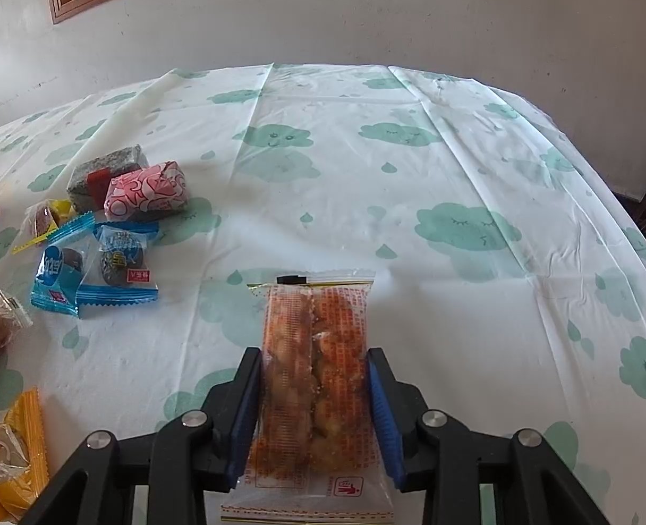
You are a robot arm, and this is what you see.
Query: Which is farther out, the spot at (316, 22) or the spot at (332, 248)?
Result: spot at (316, 22)
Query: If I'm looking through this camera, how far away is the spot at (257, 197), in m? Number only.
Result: 0.198
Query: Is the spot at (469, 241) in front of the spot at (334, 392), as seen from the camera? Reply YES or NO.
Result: NO
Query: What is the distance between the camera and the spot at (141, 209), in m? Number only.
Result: 0.170
